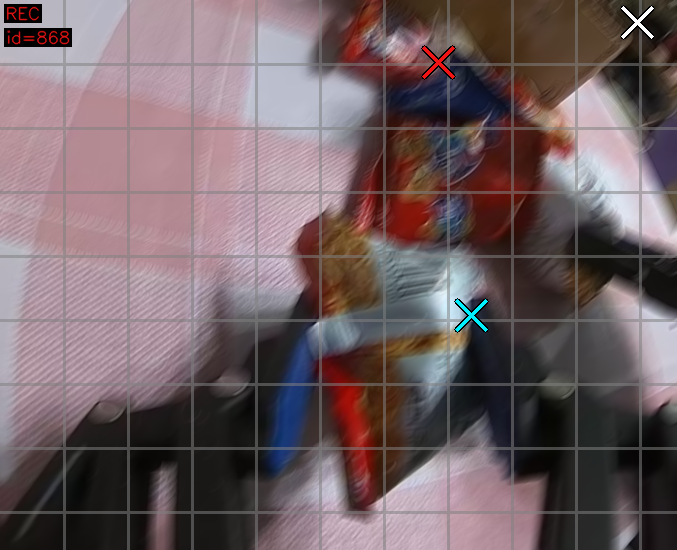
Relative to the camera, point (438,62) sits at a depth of 22 cm.
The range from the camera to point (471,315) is 11 cm.
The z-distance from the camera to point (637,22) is 131 cm.
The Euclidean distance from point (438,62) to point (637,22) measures 195 cm.
